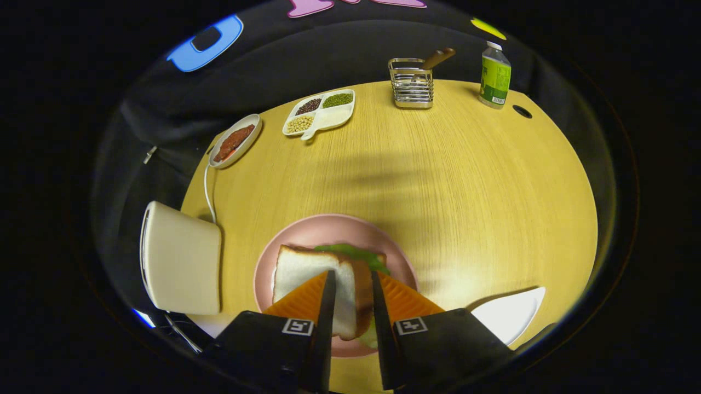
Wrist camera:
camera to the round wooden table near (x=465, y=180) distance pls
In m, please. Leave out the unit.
0.204
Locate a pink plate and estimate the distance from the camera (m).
(x=328, y=224), 0.205 m
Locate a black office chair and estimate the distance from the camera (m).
not in this picture
